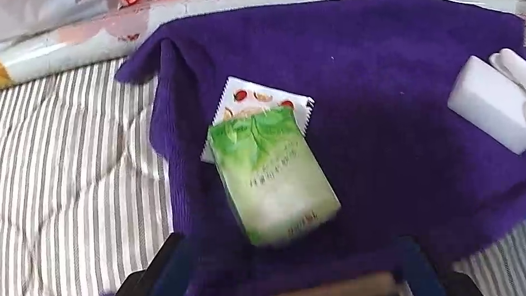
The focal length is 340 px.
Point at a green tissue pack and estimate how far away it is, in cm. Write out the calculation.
Location: (277, 179)
Edge pixels: (226, 196), (312, 154)
Size in pixels = sqrt((312 - 226)**2 + (196 - 154)**2) = 96 px
True size ~ 5.4 cm
Distance = focal length * true size / size in pixels = 340 * 5.4 / 96 = 19.1 cm
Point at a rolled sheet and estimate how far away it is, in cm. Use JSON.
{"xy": [81, 35], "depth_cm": 22.4}
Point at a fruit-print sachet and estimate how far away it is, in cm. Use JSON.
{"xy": [260, 97], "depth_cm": 24.1}
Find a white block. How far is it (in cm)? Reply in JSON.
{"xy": [488, 107], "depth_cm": 24.2}
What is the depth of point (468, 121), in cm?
26.2
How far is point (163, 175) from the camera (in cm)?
21.3
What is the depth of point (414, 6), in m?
0.283
